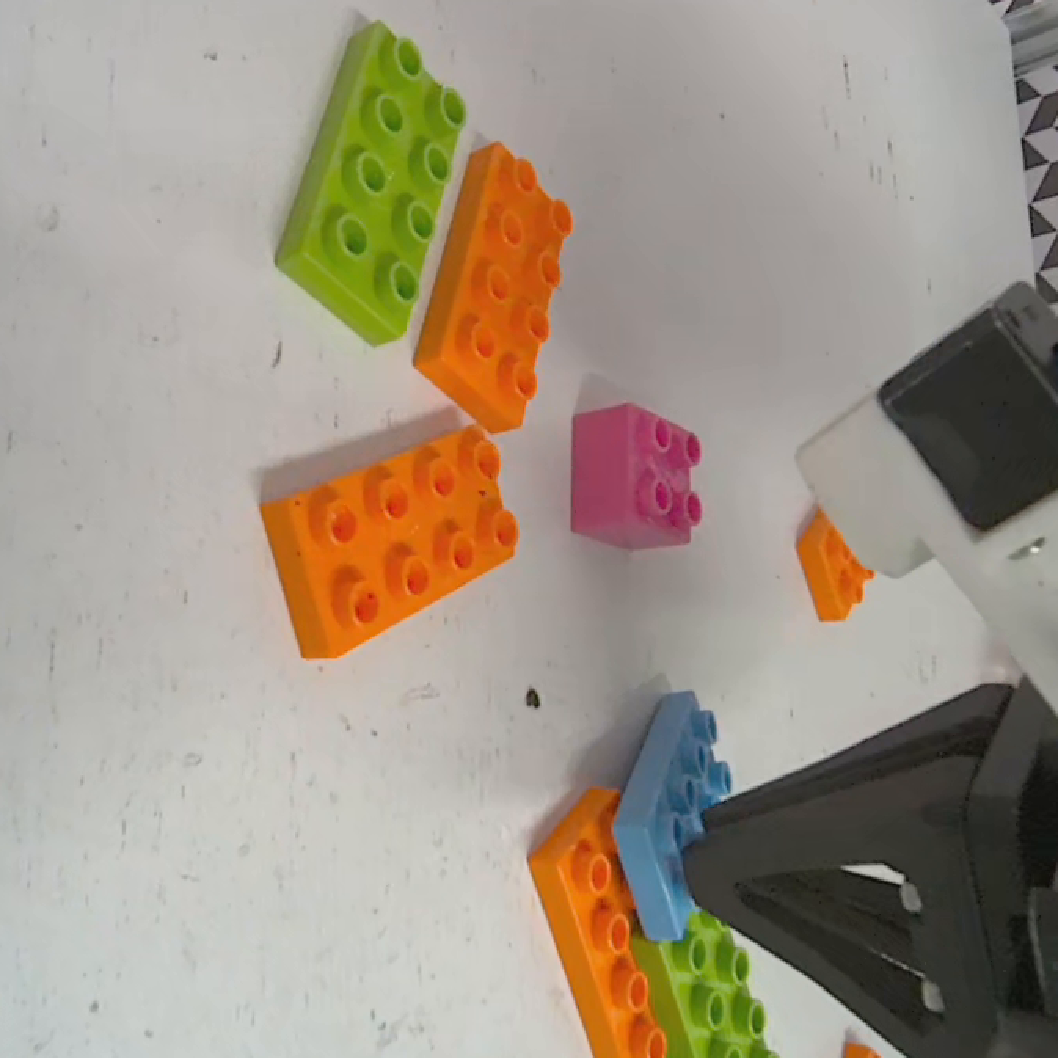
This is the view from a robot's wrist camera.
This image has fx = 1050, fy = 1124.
If every pixel's y were replaced by height minus y, which side would the lime green brick near column 353, row 253 land on, left or right?
Answer: Left.
Explaining to a person looking back at the camera: is the orange brick near column 510, row 226 on their left or right relative to the blue brick near column 677, row 782?
Answer: Right.
Cutting away the image from the bottom up, is the blue brick near column 677, row 782 gone before the pink brick near column 636, row 507?
Answer: Yes.
Moving from the lime green brick near column 353, row 253 to the pink brick near column 636, row 507, does the horizontal pixel coordinate increase?
Answer: Yes.
If I tell you to grab whichever is farther left in the image, which do you take, the orange brick near column 510, row 226 or the blue brick near column 677, row 782?
Answer: The orange brick.
